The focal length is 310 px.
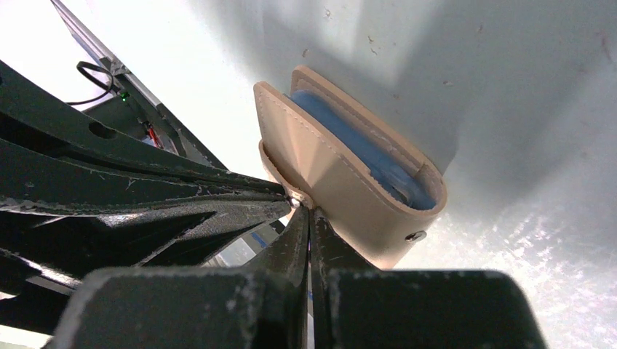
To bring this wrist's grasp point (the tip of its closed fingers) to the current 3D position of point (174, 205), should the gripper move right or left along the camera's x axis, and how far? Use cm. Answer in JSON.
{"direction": "left", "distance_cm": 4.9}

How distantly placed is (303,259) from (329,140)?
0.04m

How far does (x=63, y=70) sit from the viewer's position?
0.59 metres

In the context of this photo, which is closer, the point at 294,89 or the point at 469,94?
the point at 469,94

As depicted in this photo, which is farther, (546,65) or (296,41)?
(296,41)

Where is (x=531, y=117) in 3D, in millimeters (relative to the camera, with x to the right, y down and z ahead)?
(48, -13, 68)

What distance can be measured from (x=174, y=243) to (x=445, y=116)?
0.12m

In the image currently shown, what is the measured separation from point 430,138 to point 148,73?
29.6 cm

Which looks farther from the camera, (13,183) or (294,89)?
(294,89)

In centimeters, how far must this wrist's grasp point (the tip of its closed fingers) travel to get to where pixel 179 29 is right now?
13.6

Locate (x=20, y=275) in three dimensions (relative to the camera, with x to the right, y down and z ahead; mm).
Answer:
(-88, 30, 94)

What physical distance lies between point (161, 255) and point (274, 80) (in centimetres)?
9.0

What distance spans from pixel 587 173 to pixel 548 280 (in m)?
0.04

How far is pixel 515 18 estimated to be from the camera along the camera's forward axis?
6.0cm

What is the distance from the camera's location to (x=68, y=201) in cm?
9.0

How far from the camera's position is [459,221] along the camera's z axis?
0.10m

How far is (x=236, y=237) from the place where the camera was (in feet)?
0.48

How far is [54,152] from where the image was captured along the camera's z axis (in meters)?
0.10

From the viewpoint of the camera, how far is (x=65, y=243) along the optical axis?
10.5cm

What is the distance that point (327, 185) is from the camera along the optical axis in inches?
4.70

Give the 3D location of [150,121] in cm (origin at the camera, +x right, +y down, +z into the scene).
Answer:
(-20.0, -6.7, 38.7)

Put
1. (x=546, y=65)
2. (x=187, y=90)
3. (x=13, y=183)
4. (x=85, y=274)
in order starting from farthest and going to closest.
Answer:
(x=187, y=90) → (x=85, y=274) → (x=13, y=183) → (x=546, y=65)

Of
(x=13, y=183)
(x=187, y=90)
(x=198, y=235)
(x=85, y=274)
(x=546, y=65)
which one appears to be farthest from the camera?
(x=187, y=90)

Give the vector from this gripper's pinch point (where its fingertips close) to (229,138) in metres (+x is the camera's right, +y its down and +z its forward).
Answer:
(-0.059, -0.044, 0.078)

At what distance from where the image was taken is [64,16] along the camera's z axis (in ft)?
1.60

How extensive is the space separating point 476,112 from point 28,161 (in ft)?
0.40

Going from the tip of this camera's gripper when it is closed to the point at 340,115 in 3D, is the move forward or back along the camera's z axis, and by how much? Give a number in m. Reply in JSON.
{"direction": "back", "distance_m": 0.038}
